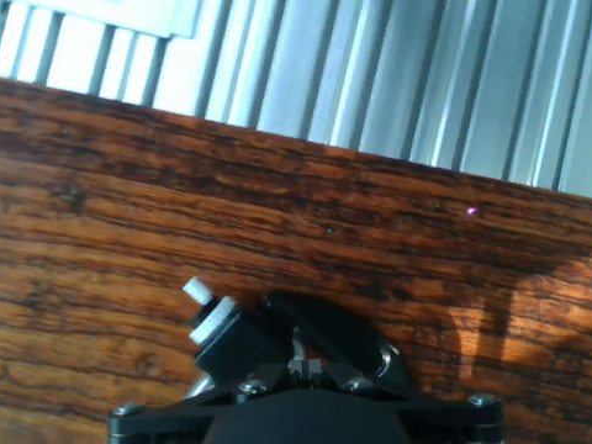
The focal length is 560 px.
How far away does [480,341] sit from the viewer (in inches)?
16.36

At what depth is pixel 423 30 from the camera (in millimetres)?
422

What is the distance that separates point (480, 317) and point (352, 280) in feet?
0.330

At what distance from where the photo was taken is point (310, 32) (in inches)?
16.57

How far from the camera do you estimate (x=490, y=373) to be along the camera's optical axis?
41.5 centimetres

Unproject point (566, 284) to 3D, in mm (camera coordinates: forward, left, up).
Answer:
(417, -205, -47)

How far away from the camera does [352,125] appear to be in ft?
1.377

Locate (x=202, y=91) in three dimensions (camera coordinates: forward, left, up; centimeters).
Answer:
(41.9, 7.0, 9.7)

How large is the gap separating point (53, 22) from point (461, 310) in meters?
0.371

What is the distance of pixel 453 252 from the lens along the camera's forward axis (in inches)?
16.43

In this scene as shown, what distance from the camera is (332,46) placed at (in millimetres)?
421

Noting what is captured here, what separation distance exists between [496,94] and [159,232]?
0.275 metres

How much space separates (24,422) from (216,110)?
0.266 m

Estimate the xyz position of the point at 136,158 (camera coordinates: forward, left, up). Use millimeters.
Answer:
(417, 118, 47)

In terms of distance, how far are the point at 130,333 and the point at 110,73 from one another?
192mm

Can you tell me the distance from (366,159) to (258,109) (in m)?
0.090

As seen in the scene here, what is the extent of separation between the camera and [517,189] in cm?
41.9

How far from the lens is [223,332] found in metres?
0.335
